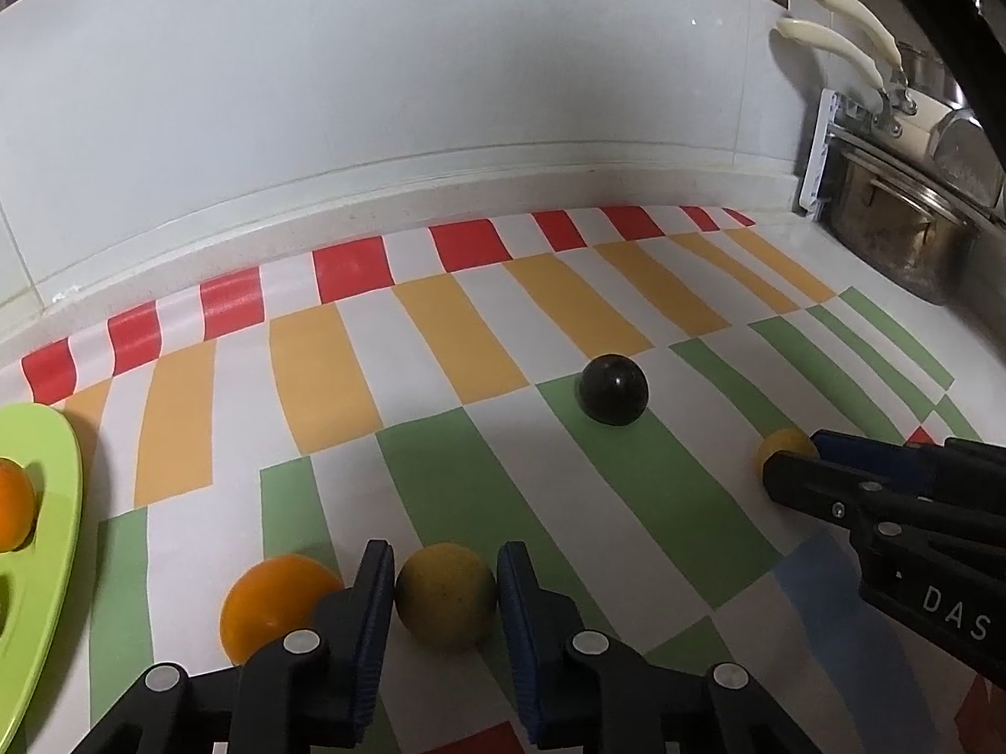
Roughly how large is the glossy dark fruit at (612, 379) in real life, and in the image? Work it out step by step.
Actual span ~ 2.8 cm
Opposite edges: (612, 353), (612, 426)
Span in the image = 426 - 353 = 73 px
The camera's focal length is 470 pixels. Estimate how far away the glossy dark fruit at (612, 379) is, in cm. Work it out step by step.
Depth = focal length * actual span / span in the image = 470 * 2.8 / 73 = 18.0 cm
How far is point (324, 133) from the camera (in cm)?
22.6
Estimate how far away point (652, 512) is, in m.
0.149
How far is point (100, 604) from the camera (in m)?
0.129
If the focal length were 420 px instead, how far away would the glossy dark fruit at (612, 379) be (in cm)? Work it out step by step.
Depth = focal length * actual span / span in the image = 420 * 2.8 / 73 = 16.1 cm
